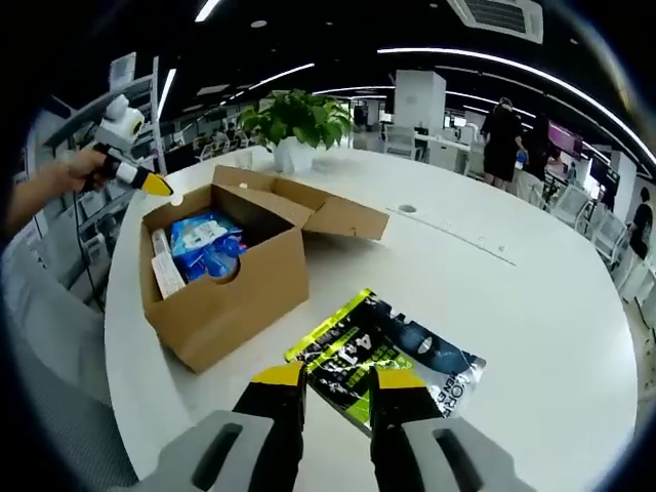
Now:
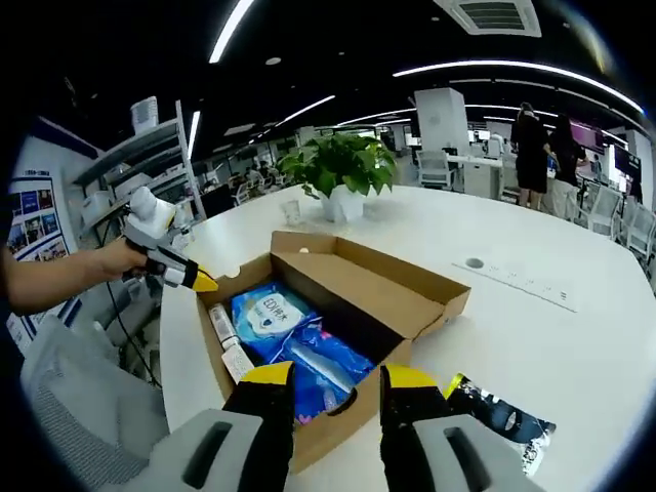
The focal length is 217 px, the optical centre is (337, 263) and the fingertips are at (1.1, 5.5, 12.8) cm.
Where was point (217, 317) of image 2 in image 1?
[157, 238]
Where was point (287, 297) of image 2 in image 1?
[220, 222]
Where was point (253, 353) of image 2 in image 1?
[180, 261]
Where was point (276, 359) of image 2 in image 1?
[195, 263]
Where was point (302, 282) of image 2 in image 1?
[235, 206]
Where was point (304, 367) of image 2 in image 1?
[215, 263]
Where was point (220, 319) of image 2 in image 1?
[160, 240]
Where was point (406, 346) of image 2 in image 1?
[295, 235]
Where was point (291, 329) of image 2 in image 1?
[215, 241]
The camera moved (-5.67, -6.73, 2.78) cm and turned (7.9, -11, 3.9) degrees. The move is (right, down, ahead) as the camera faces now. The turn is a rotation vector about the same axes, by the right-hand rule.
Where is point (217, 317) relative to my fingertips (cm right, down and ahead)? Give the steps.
Same point in image 1: (157, 238)
Lens distortion: too large to triangulate
Estimated depth ≈ 29.8 cm
Right of the camera ≈ -18.8 cm
Down from the camera ≈ 8.4 cm
Offset = (right, down, depth) - fingertips = (-18.8, 8.4, 29.8) - (1.1, 5.5, 12.8) = (-19.9, 2.9, 17.0) cm
Between the fingers? no
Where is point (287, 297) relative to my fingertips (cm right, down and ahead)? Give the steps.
Same point in image 1: (220, 222)
Lens distortion: too large to triangulate
Estimated depth ≈ 33.9 cm
Right of the camera ≈ -8.0 cm
Down from the camera ≈ 5.4 cm
Offset = (right, down, depth) - fingertips = (-8.0, 5.4, 33.9) - (1.1, 5.5, 12.8) = (-9.1, -0.1, 21.1) cm
Between the fingers? no
